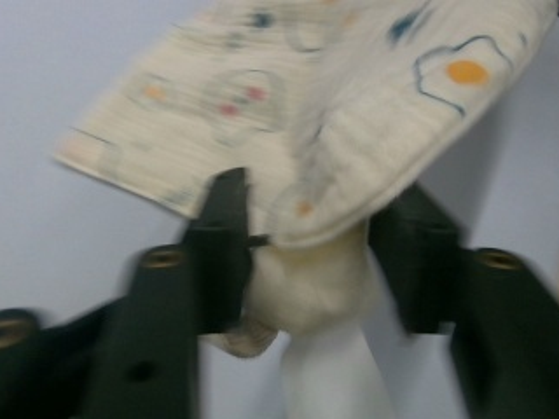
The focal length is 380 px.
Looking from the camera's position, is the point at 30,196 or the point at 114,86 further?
the point at 114,86

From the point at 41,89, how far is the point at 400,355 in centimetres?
28.6

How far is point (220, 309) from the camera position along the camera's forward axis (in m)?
0.079

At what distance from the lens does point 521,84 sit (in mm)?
283

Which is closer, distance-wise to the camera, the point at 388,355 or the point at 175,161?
the point at 388,355

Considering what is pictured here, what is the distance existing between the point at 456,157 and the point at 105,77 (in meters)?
0.250

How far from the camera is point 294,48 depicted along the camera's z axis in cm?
28.6

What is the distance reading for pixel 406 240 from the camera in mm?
79

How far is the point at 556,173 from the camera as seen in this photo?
0.245m

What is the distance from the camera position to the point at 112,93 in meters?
0.264

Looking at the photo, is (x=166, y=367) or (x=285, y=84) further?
(x=285, y=84)

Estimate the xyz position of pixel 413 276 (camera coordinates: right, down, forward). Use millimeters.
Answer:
(27, 14, 76)

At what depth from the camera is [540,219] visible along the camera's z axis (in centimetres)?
22.8

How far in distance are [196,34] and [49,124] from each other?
0.128 metres

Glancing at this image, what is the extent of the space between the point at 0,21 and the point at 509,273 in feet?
1.247

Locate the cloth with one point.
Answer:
(308, 112)

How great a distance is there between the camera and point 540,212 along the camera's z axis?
0.231 meters

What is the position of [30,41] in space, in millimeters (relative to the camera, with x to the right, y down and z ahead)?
(-189, -128, 286)
